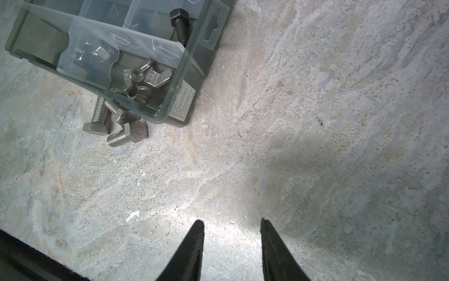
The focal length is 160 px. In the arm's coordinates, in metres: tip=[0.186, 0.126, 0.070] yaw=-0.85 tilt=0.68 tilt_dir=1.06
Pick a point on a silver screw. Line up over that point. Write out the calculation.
Silver screw: at (134, 132)
Going straight down, the gripper lands at: (245, 204)
Gap right in the image ≈ -0.125 m
Gap up in the image ≈ 0.073 m
Image right, in the arm's axes = (cos(yaw), sin(yaw)) = (cos(-0.85), sin(-0.85)) = (0.660, -0.751)
Image up, in the arm's axes = (-sin(yaw), cos(yaw)) = (0.751, 0.660)
Move = gap right × image right + gap up × image up = -0.125 × (0.660, -0.751) + 0.073 × (0.751, 0.660) = (-0.028, 0.142) m
New position = tip + move = (0.186, 0.126) + (-0.028, 0.142) = (0.158, 0.268) m
Length of the move = √((-0.028)² + 0.142²) = 0.145 m
Lined up before moving (within 0.02 m)? 0.145 ≥ 0.02, so no
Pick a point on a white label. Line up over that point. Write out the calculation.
White label: at (184, 97)
Going straight down, the gripper lands at: (245, 204)
Gap right in the image ≈ -0.055 m
Gap up in the image ≈ 0.100 m
Image right, in the arm's axes = (cos(yaw), sin(yaw)) = (cos(-0.85), sin(-0.85)) = (0.660, -0.751)
Image up, in the arm's axes = (-sin(yaw), cos(yaw)) = (0.751, 0.660)
Move = gap right × image right + gap up × image up = -0.055 × (0.660, -0.751) + 0.100 × (0.751, 0.660) = (0.039, 0.107) m
New position = tip + move = (0.186, 0.126) + (0.039, 0.107) = (0.225, 0.233) m
Length of the move = √(0.039² + 0.107²) = 0.114 m
Lined up before moving (within 0.02 m)? 0.114 ≥ 0.02, so no
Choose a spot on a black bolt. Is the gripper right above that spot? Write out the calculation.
Black bolt: at (178, 15)
Going straight down, the gripper lands at: (245, 204)
Gap right in the image ≈ -0.069 m
Gap up in the image ≈ 0.197 m
Image right, in the arm's axes = (cos(yaw), sin(yaw)) = (cos(-0.85), sin(-0.85)) = (0.660, -0.751)
Image up, in the arm's axes = (-sin(yaw), cos(yaw)) = (0.751, 0.660)
Move = gap right × image right + gap up × image up = -0.069 × (0.660, -0.751) + 0.197 × (0.751, 0.660) = (0.102, 0.182) m
New position = tip + move = (0.186, 0.126) + (0.102, 0.182) = (0.288, 0.308) m
Length of the move = √(0.102² + 0.182²) = 0.209 m
Lined up (within 0.02 m)? 0.209 ≥ 0.02, so no
